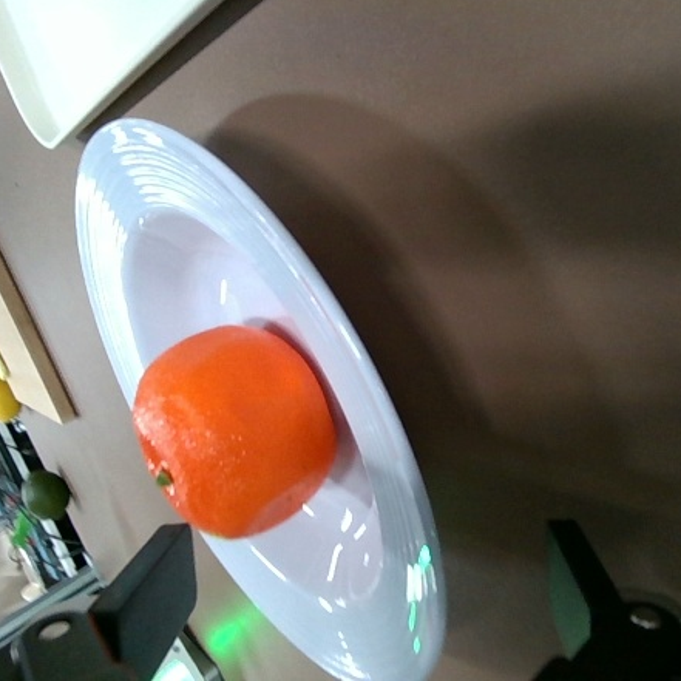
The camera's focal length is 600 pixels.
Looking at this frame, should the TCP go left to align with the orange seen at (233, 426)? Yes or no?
yes
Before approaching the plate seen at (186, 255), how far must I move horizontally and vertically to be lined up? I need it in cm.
left: 7.5 centimeters / up: 7.4 centimeters
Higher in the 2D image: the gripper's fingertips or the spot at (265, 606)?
the gripper's fingertips
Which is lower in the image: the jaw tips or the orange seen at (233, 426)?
the jaw tips
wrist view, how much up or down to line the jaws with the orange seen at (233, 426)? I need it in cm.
up: 2.2 centimeters
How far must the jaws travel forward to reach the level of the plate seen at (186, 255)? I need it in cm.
around 7.5 centimeters
